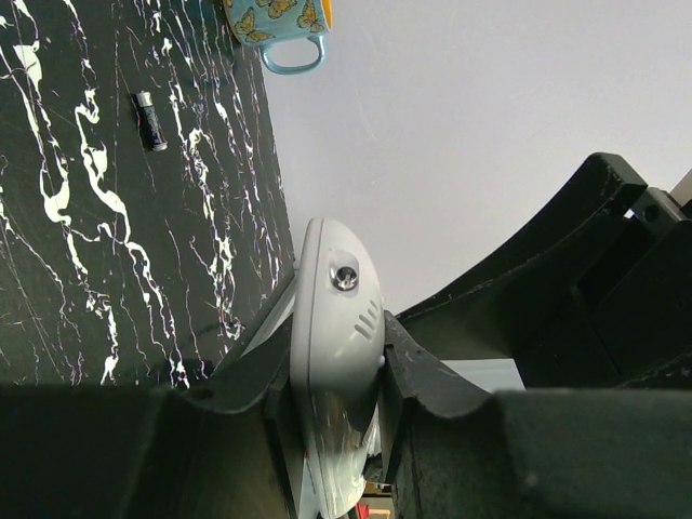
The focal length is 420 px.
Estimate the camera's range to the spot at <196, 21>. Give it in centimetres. 41.6 cm or so.
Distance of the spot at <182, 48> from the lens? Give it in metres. Roughly 0.382 m.
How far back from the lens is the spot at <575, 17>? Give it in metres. I'd estimate 0.596 m.
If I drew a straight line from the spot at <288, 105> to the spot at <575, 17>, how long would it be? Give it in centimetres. Approximately 44.1 cm.
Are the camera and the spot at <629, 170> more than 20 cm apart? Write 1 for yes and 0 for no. 0
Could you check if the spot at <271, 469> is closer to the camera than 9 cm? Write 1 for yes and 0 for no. 1
